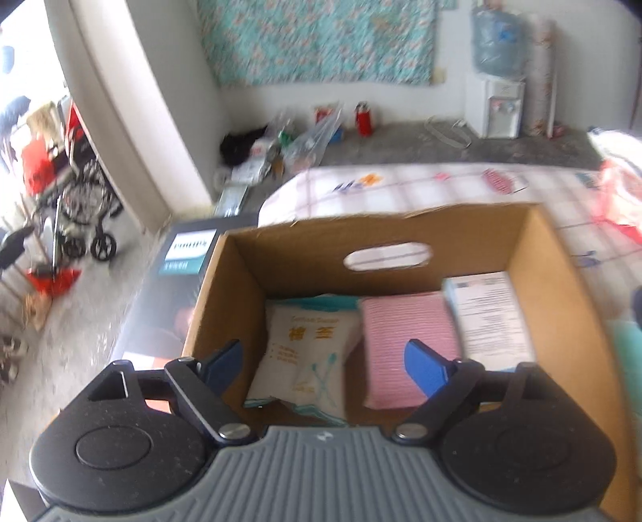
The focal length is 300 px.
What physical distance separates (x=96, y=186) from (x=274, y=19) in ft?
4.251

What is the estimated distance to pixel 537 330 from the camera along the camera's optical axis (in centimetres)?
22.1

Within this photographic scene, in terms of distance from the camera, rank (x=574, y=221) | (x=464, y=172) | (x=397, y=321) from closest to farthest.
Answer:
(x=397, y=321)
(x=574, y=221)
(x=464, y=172)

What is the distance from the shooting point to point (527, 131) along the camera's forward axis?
136.6 cm

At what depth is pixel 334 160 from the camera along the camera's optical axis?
145.3 centimetres

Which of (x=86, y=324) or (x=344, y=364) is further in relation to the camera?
(x=86, y=324)

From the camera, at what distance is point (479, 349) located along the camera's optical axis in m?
0.237

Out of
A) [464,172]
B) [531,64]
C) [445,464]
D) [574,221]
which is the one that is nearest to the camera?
[445,464]

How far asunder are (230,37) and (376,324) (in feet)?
5.562

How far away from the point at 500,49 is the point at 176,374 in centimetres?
173.8

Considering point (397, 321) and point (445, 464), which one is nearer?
point (445, 464)

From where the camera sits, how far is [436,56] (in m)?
1.266

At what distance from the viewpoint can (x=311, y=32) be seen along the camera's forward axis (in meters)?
1.197

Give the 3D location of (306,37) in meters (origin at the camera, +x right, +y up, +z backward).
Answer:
(-0.095, 1.253, -1.215)

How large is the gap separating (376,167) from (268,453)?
512mm

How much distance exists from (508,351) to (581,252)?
23.3 centimetres

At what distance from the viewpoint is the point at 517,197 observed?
394 mm

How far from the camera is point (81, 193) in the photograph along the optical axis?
1.166 metres

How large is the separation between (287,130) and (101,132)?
0.971 meters

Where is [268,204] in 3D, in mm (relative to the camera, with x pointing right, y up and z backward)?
(-102, 129, -533)

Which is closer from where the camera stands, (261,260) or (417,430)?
(417,430)

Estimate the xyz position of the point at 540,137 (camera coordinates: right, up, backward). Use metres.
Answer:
(1.324, 0.848, -1.355)

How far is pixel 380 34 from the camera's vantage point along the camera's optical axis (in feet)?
3.921
